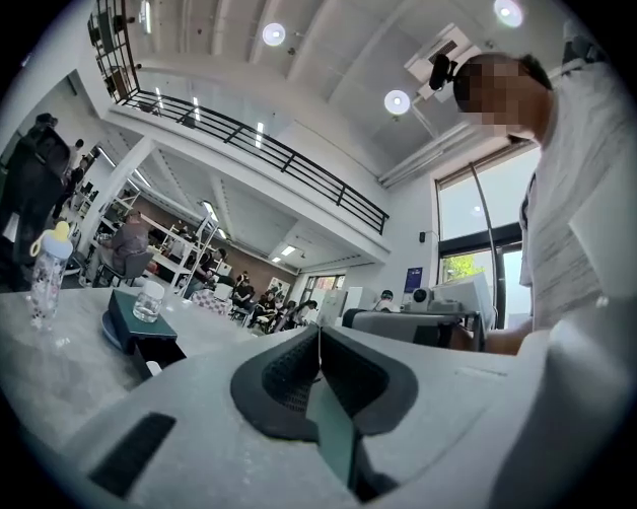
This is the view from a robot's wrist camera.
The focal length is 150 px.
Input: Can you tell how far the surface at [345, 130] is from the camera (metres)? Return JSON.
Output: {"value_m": 3.46}
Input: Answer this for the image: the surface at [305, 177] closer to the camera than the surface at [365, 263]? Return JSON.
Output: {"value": true}
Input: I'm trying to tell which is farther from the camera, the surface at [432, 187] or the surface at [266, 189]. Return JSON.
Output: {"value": "surface at [432, 187]"}
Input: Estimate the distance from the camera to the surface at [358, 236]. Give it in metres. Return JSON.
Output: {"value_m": 3.02}
